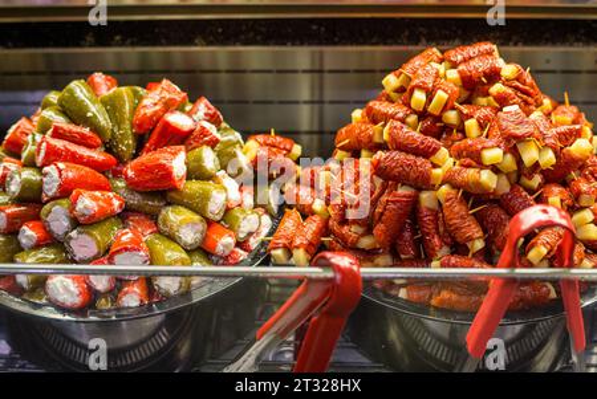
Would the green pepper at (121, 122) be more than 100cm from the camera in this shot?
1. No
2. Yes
1.

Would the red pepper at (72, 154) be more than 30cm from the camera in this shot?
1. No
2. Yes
2.

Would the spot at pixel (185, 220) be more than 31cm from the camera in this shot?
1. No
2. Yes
2.

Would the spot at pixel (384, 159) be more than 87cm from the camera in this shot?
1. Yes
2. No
2.

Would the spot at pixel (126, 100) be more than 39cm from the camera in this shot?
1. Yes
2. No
1.

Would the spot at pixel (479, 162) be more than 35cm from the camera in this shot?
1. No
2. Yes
2.

